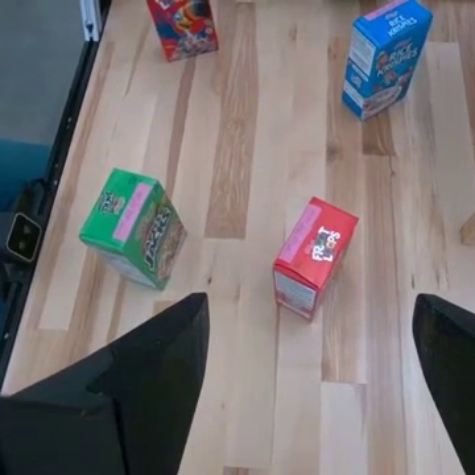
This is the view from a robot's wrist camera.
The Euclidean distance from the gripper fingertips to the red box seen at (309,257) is 229 mm.
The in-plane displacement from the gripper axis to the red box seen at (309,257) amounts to 17 mm to the right and 76 mm down.
